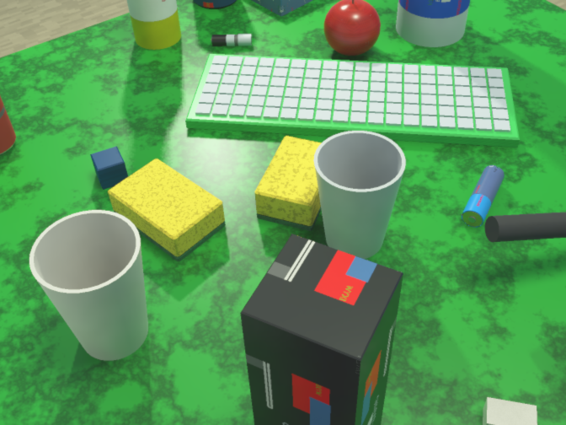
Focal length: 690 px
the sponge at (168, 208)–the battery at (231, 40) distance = 31.9 centimetres
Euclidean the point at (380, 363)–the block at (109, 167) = 39.4 centimetres
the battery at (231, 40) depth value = 87.5 centimetres
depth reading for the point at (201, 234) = 64.5 centimetres
